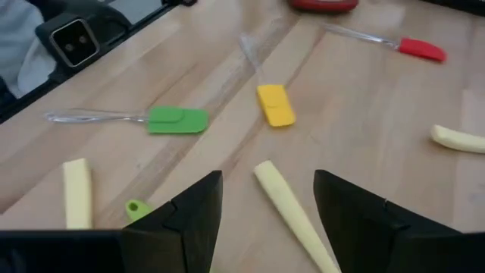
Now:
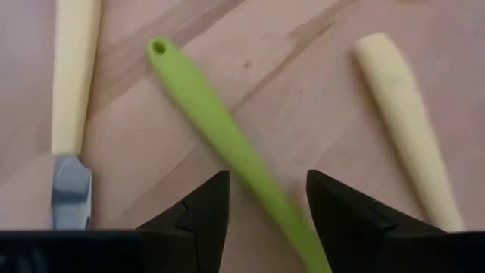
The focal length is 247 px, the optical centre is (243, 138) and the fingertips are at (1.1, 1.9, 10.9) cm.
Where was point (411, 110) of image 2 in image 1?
[292, 207]
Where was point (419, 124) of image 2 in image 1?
[299, 215]
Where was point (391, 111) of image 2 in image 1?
[282, 210]
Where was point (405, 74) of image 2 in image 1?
[285, 187]
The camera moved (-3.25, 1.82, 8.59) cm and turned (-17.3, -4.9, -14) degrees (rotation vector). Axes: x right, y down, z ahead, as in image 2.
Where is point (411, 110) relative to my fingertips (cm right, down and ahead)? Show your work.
Match in image 1: (292, 207)
Lens distortion: small
Without the rotation = (292, 207) rotated by (17.3, 4.9, 14) degrees = (303, 144)
Parallax in x = 303 − 411 = -108 px
Pixels from centre = 303 − 243 = 60 px
Depth = (focal length × move right − pixels from centre × move ahead) / parallax = (247 × (-3.25) − 60 × 8.59) / (-108) = (-802.75 − 515.4) / (-108) = -1318.15 / (-108) = 12.2 cm
Right of the camera = (x − centre x) × depth / focal length = (411 − 243) × 12.2 / 247 = 8.3 cm
Down from the camera = (y − centre y) × depth / focal length = (110 − 138) × 12.2 / 247 = -1.4 cm
Offset = (right, down, depth) − fingertips = (8.3, -1.4, 12.2) − (1.1, 1.9, 10.9) = (7.2, -3.3, 1.3) cm
Between the fingers? no
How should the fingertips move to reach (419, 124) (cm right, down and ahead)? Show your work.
Match in image 1: (299, 215)
Lens distortion: small
Without the rotation = (299, 215) rotated by (17.3, 4.9, 14) degrees = (307, 153)
Parallax in x = 307 − 419 = -112 px
Pixels from centre = 307 − 243 = 64 px
Depth = (focal length × move right − pixels from centre × move ahead) / parallax = (247 × (-3.25) − 64 × 8.59) / (-112) = (-802.75 − 549.76) / (-112) = -1352.51 / (-112) = 12.1 cm
Right of the camera = (x − centre x) × depth / focal length = (419 − 243) × 12.1 / 247 = 8.6 cm
Down from the camera = (y − centre y) × depth / focal length = (124 − 138) × 12.1 / 247 = -0.7 cm
Offset = (right, down, depth) − fingertips = (8.6, -0.7, 12.1) − (1.1, 1.9, 10.9) = (7.5, -2.6, 1.2) cm
Between the fingers? no
